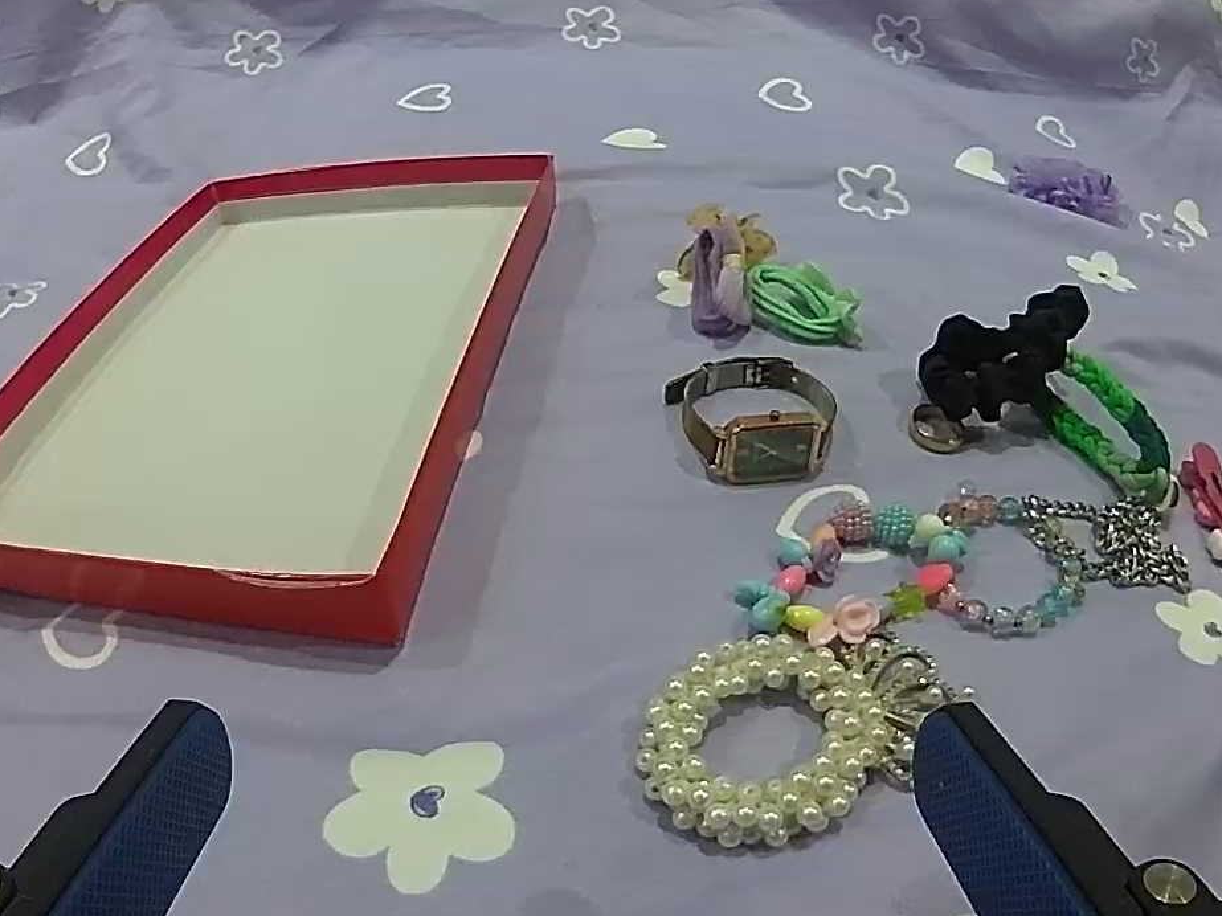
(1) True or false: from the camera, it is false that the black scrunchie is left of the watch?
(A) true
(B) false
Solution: (A) true
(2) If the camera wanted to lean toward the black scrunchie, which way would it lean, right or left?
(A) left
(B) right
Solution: (B) right
